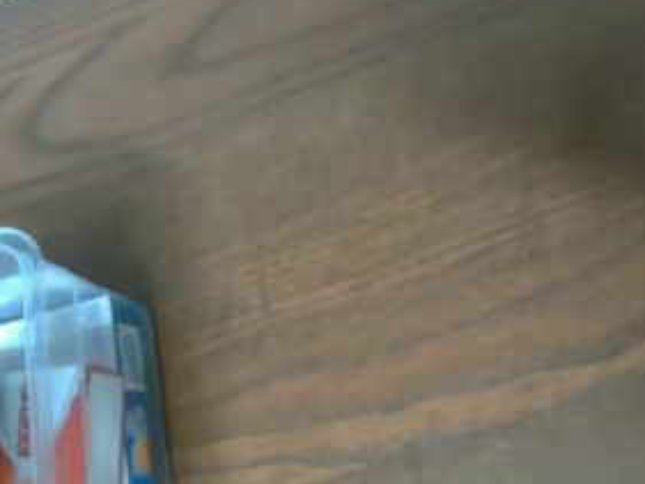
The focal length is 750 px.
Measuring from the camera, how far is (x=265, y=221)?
38.9cm

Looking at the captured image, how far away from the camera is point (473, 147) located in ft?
1.17

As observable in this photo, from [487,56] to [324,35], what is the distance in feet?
0.29

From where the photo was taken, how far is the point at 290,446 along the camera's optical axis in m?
0.35

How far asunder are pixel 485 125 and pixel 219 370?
7.01 inches

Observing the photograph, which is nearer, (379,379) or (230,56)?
(379,379)

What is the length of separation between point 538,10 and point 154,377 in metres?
0.26

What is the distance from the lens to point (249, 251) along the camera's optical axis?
388mm

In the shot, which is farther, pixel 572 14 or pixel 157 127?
pixel 157 127

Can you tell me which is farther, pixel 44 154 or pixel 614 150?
pixel 44 154

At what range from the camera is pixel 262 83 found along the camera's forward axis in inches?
16.21

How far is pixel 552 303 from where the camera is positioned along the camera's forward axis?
0.32 metres

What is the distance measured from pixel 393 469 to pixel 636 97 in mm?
201

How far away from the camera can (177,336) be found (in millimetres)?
391

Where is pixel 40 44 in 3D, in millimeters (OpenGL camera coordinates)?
(-172, 120, -482)

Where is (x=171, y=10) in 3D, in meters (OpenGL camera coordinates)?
(-0.086, 0.133, -0.450)

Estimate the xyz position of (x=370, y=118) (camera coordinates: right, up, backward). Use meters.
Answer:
(0.025, 0.062, -0.382)

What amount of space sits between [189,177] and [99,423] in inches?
5.60

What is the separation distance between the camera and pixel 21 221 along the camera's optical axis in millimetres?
452

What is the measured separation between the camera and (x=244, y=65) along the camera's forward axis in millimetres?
420

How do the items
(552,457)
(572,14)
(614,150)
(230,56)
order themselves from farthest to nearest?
1. (230,56)
2. (572,14)
3. (614,150)
4. (552,457)

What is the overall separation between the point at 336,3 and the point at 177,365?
0.683 ft

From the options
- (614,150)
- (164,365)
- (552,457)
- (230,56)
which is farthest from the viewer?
(230,56)
